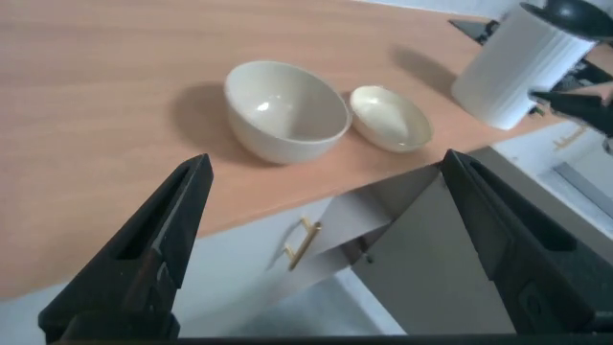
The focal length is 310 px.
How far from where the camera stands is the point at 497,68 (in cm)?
57.0

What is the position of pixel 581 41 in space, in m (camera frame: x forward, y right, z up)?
(0.499, 0.445, 0.220)

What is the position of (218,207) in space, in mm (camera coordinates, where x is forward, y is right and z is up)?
(309, -87, -29)

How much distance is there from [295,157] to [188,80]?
19.2 cm

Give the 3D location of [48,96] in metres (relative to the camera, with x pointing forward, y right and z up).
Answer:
(0.322, -0.270, 0.085)

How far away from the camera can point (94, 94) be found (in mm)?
344

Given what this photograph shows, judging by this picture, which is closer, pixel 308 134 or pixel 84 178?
pixel 84 178

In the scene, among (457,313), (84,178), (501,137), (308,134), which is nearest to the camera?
(84,178)

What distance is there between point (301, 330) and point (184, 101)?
0.868 m

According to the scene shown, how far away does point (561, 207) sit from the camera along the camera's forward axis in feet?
1.823

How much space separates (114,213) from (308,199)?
7.57 inches

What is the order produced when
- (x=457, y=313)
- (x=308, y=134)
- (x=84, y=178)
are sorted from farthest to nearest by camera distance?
1. (x=457, y=313)
2. (x=308, y=134)
3. (x=84, y=178)

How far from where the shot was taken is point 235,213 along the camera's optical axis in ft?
1.019

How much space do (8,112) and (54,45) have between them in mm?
127

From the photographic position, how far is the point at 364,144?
451 millimetres

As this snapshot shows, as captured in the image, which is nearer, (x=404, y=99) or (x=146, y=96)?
(x=146, y=96)

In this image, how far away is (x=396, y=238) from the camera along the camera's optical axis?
918 mm

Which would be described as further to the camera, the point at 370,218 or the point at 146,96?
the point at 370,218

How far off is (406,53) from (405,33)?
0.434 ft

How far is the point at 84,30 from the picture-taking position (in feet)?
1.345

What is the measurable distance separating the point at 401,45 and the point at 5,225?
780 millimetres

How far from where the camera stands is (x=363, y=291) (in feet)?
3.856

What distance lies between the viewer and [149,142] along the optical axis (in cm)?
33.0
